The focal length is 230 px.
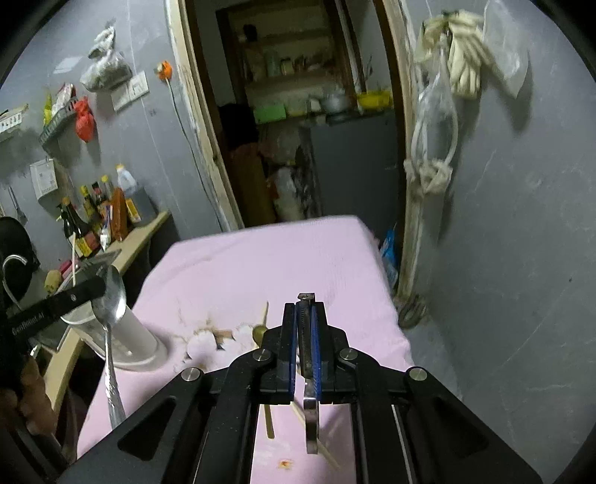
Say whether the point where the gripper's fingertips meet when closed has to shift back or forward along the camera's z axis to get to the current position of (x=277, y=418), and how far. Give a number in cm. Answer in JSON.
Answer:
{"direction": "forward", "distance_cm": 6.5}

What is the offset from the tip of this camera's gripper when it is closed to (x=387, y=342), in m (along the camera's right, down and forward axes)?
(0.106, 0.075, 0.122)

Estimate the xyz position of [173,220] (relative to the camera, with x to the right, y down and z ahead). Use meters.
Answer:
(-0.502, -0.123, 0.809)

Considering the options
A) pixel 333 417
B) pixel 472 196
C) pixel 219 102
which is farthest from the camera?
pixel 219 102

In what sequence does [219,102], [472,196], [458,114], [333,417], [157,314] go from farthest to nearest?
[219,102] > [472,196] > [458,114] > [157,314] > [333,417]

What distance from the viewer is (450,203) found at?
717 mm

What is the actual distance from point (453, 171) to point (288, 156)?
145.9 cm

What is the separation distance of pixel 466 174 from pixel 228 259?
744mm

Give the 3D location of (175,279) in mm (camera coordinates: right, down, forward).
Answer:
(-245, 56, 402)

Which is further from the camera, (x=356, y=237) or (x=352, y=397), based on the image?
(x=356, y=237)

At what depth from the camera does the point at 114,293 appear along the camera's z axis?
160 millimetres

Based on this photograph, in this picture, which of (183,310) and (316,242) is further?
(316,242)

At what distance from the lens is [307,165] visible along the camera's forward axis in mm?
1353

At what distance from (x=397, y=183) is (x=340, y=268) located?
0.998 metres

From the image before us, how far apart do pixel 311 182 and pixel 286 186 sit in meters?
0.262

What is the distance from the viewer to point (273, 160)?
68.97 inches

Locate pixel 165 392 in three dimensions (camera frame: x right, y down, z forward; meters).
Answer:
(-0.043, 0.045, 0.054)

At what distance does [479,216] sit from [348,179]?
2.277ft

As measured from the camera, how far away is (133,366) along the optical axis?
249mm

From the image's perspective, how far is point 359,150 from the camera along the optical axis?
1.028m

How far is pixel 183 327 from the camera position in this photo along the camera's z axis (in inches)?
12.54

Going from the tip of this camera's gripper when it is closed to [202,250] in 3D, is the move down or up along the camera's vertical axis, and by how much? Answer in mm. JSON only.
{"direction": "up", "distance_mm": 38}

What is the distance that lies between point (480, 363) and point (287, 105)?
83.33 inches

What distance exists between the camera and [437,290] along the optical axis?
0.922 metres

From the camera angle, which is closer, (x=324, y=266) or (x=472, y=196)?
(x=324, y=266)

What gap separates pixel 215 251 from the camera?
46.4cm

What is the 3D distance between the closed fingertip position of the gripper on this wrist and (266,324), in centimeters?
19.5
